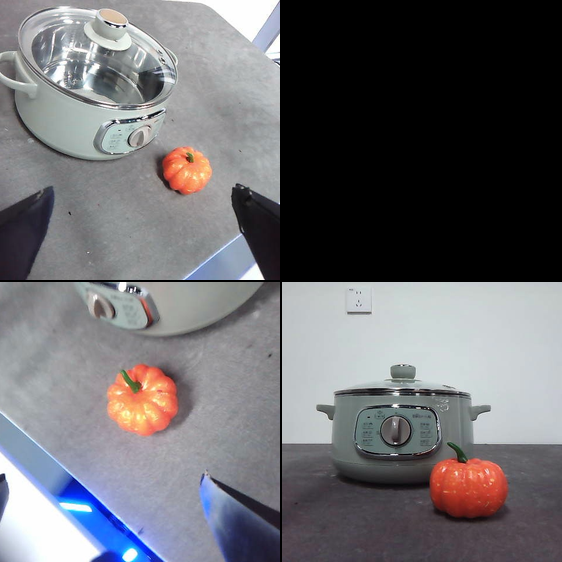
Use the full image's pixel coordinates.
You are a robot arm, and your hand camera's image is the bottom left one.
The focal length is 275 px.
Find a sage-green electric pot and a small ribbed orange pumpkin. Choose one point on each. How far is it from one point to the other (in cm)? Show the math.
Sage-green electric pot: at (193, 303), depth ≈ 27.6 cm
Small ribbed orange pumpkin: at (142, 399), depth ≈ 30.2 cm
Gap across the image ≈ 10.4 cm
Depth gap = 30.2 − 27.6 = 2.6 cm
Straight-line distance = √(gap across the image² + depth gap²) = √(10.4² + 2.6²) = 10.7 cm
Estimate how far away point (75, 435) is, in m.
0.378
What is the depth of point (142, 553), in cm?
7.7
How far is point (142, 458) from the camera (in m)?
0.339
